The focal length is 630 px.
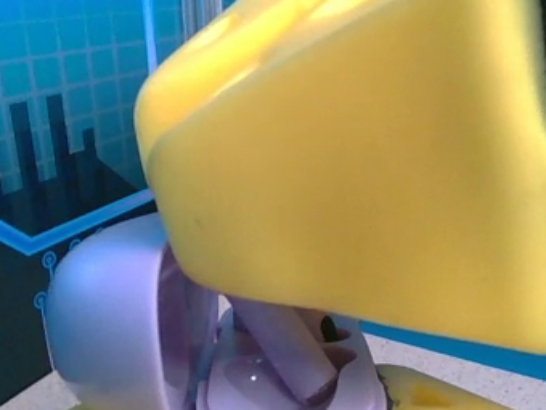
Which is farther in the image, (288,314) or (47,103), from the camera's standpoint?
(47,103)

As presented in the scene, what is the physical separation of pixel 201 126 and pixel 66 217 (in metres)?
0.662

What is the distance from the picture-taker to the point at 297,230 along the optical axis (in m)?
0.055

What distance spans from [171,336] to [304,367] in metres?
0.014

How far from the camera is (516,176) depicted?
4.5 cm

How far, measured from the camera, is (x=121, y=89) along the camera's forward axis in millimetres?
717

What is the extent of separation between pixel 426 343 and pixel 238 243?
27.78 inches

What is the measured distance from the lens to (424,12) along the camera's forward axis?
1.68 inches

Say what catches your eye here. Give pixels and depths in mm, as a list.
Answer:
- lilac earbud [289, 351]: 67 mm
- lid [118, 343]: 60 mm

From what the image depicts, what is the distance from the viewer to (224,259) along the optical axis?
61mm

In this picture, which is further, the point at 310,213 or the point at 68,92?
the point at 68,92

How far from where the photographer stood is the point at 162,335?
6.1cm

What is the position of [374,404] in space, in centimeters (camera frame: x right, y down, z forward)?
(1.0, 2.0, 6.2)

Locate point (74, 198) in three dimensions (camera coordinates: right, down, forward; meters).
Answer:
(-0.216, -0.008, 0.687)

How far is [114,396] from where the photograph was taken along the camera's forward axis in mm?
62

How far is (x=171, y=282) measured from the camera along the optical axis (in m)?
0.066

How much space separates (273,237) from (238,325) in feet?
0.077

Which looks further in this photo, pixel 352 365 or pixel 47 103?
pixel 47 103
